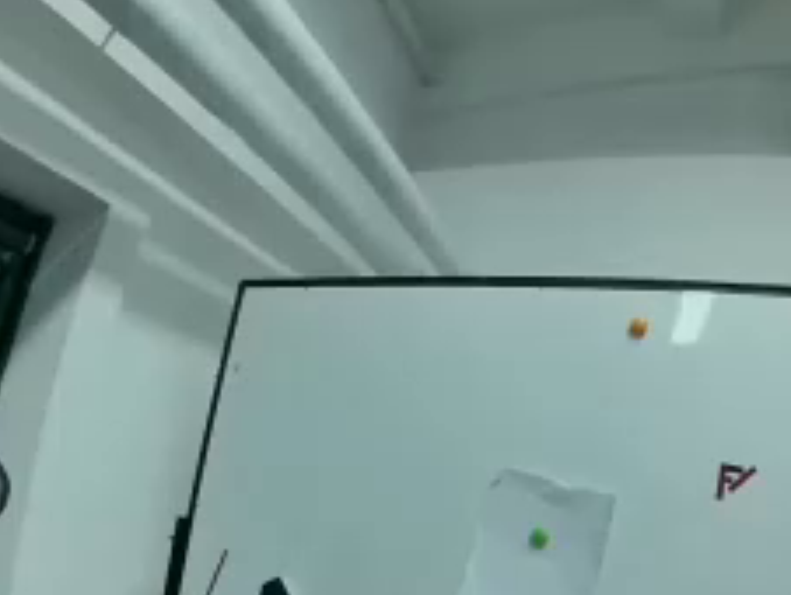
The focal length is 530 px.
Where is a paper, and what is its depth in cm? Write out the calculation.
Location: (540, 537)
Opposite edges: (473, 547), (596, 574)
Size in pixels = sqrt((596 - 473)**2 + (574 - 547)**2) = 126 px
True size ~ 20.6 cm
Distance from the camera = focal length * true size / size in pixels = 530 * 20.6 / 126 = 86.7 cm
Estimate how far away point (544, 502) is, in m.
0.84
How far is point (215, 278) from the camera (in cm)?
143.3
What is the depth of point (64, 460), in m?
1.02
